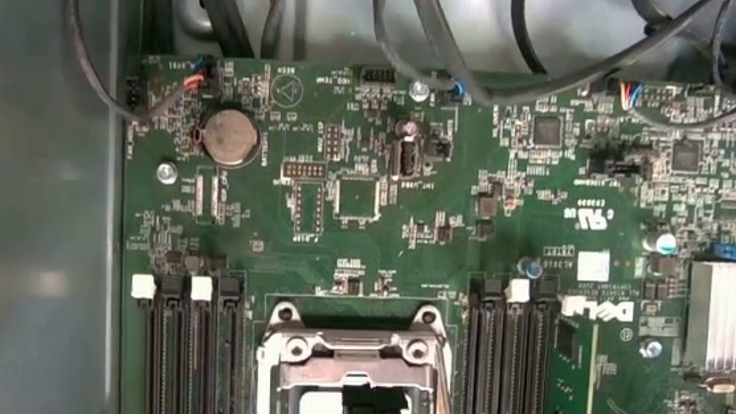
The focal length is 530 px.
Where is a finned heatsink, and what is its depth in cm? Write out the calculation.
Location: (728, 315)
Edge pixels: (725, 372), (728, 263)
Size in pixels = √((728 − 725)² + (372 − 263)²) = 109 px
Actual size ≈ 4.4 cm
Depth = focal length × actual size ÷ size in pixels = 530 × 4.4 ÷ 109 = 21.4 cm
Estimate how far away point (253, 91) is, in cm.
20.1
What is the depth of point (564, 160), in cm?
20.9
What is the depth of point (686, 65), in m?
0.223
